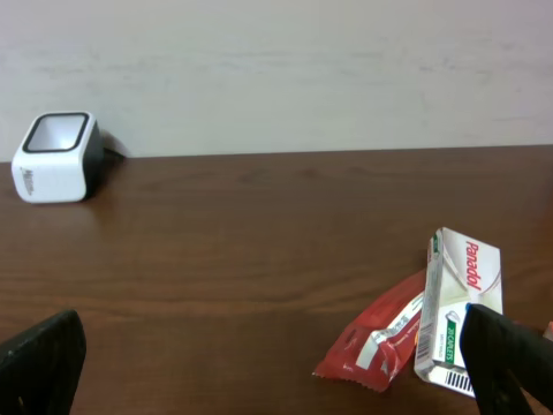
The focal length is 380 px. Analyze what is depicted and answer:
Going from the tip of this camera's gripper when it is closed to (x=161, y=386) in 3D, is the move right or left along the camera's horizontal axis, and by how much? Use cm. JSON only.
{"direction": "left", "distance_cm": 7.9}

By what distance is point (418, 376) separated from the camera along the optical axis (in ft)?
0.878

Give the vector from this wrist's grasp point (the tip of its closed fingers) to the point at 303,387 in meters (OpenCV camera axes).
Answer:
(0.021, 0.092, 0.167)

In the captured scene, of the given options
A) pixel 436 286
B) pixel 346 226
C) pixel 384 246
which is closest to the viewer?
pixel 436 286

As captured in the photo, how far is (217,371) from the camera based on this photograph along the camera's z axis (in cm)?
27.2

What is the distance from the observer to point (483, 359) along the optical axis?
87 mm

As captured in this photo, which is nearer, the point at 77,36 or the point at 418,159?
the point at 77,36

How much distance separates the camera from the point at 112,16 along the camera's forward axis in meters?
0.491

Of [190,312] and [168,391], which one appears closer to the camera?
[168,391]

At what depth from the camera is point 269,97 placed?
0.559 m

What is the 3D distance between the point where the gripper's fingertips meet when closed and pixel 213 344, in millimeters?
216

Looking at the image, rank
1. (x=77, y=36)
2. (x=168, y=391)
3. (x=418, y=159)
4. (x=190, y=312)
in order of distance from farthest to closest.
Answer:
(x=418, y=159), (x=77, y=36), (x=190, y=312), (x=168, y=391)

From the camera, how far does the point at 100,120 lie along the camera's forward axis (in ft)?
1.835

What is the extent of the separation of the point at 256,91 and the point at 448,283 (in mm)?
385

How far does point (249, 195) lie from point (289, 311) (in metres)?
0.202

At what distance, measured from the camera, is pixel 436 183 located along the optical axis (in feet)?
1.695

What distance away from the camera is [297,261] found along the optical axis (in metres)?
0.377

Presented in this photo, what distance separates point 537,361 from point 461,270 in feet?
0.824

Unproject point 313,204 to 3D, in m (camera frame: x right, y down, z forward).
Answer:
(0.046, -0.004, 0.468)

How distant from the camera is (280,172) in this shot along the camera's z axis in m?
0.544

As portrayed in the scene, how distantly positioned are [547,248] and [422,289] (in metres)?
0.182

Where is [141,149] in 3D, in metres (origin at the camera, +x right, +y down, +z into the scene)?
(-0.215, -0.093, 0.587)

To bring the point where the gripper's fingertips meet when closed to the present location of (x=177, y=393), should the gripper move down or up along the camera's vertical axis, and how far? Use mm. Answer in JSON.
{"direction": "down", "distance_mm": 95}

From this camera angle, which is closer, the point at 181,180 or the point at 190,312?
the point at 190,312

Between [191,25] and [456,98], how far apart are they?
0.411m

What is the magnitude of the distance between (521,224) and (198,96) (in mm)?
454

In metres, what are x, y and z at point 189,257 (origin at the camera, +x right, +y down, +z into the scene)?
(-0.089, 0.051, 0.382)
